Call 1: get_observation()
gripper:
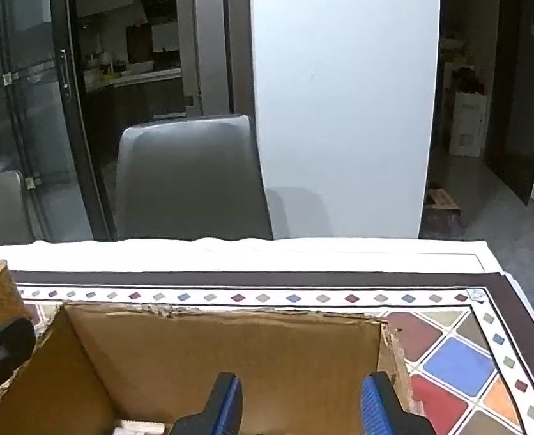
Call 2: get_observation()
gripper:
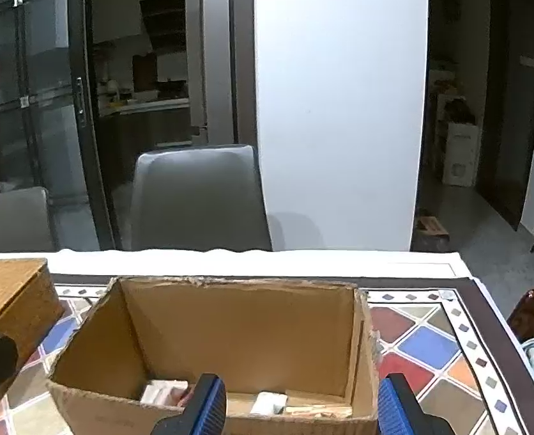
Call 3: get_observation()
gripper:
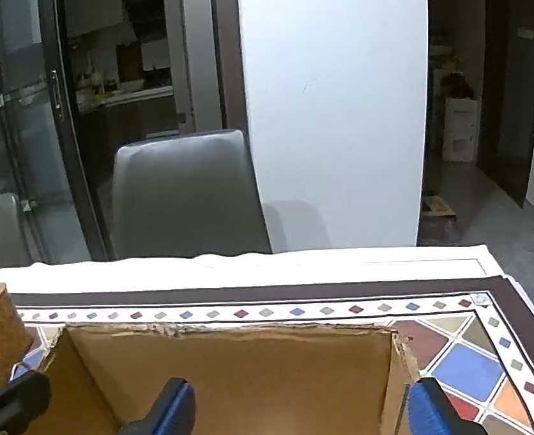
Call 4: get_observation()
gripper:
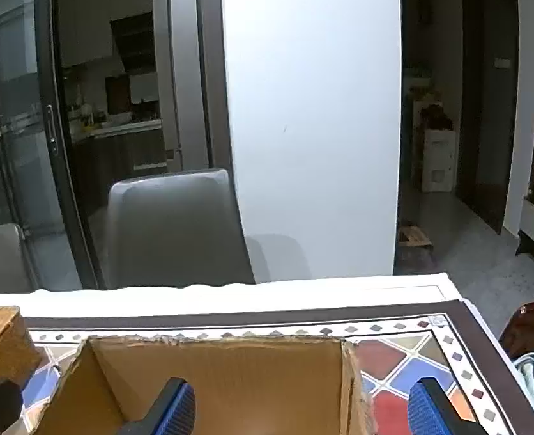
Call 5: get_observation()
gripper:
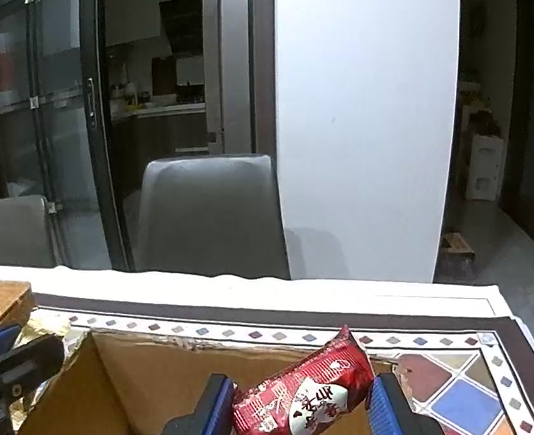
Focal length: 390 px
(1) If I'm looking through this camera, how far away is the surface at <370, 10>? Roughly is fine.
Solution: 1110 millimetres
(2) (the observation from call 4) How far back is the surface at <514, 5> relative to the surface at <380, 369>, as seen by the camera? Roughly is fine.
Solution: 1606 millimetres
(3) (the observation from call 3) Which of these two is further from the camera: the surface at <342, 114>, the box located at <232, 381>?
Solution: the surface at <342, 114>
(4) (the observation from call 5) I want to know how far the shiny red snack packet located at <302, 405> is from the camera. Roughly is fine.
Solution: 106 millimetres
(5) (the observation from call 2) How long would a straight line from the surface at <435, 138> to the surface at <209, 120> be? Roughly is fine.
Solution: 2520 millimetres
